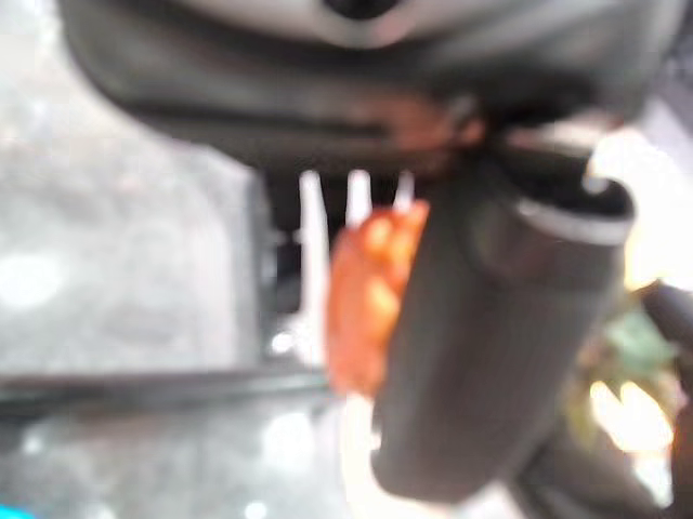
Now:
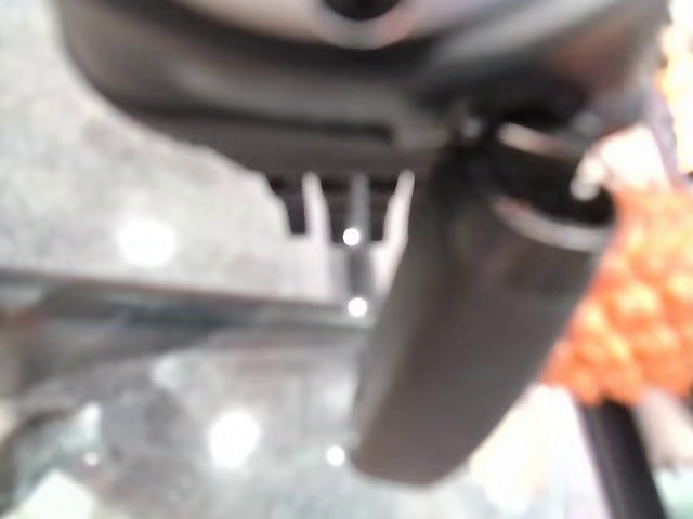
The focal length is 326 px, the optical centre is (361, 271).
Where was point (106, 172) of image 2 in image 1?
out of view
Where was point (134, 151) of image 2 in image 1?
[7, 178]
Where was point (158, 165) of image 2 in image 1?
[37, 194]
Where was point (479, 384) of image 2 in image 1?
on the gripper
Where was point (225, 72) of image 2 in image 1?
on the gripper
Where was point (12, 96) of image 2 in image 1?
out of view
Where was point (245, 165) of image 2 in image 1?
on the gripper
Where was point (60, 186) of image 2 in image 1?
out of view
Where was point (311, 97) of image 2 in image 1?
on the gripper
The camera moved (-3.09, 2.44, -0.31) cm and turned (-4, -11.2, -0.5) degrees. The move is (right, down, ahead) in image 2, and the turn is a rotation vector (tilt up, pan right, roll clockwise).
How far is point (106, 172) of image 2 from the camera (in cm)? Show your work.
Same point in image 1: out of view, so can't triangulate
Depth ≈ 47.7 cm
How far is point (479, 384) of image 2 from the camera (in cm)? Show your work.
Same point in image 1: it moves with the camera, so can't triangulate
Depth ≈ 6.1 cm
